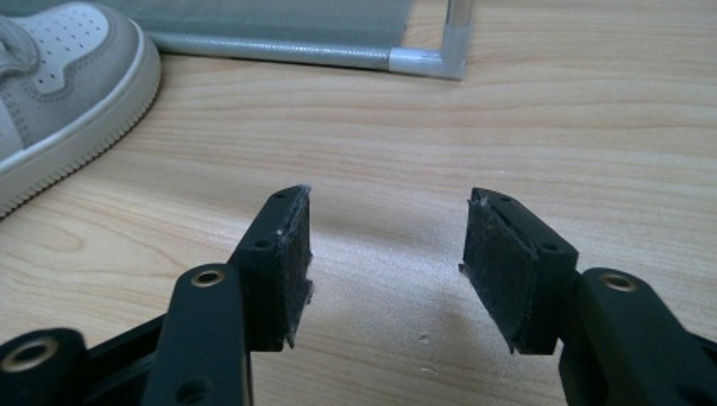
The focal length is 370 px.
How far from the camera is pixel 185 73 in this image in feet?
0.64

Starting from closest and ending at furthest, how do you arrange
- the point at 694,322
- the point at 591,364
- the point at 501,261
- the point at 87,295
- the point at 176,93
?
the point at 591,364
the point at 501,261
the point at 694,322
the point at 87,295
the point at 176,93

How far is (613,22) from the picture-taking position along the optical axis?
0.611ft

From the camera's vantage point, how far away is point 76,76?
0.518ft

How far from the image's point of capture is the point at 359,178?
5.86 inches

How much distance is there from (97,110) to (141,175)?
0.117 ft

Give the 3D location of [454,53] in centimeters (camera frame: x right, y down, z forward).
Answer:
(4.3, -6.7, 16.4)

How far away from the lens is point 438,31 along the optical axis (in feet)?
0.64

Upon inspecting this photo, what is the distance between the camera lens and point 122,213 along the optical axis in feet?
0.49

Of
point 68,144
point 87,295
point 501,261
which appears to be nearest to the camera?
point 501,261

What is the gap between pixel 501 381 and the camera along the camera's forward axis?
10.7 centimetres

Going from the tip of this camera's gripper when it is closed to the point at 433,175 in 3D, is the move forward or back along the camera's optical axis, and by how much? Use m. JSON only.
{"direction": "forward", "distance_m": 0.035}

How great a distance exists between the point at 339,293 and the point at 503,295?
0.192ft

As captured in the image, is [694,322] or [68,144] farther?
[68,144]

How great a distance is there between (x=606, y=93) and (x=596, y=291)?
13.6cm

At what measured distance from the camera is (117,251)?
141mm

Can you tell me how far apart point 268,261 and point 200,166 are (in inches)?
4.16

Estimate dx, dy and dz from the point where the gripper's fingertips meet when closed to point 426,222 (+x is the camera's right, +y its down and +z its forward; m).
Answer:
(0.017, 0.001, 0.024)

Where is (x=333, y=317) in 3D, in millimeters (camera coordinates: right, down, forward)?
(-8, 38, 120)

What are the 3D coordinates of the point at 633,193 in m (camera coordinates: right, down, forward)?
(0.102, -0.003, 0.135)

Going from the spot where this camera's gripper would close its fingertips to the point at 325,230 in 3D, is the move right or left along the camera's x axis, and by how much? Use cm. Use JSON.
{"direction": "left", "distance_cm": 2.1}

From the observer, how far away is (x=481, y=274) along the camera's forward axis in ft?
0.31

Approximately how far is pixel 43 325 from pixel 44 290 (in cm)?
1.4

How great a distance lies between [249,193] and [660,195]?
0.512 ft

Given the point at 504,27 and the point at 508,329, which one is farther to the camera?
the point at 504,27

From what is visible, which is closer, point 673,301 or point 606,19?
point 673,301

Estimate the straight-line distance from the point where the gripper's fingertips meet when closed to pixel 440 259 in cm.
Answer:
2.8
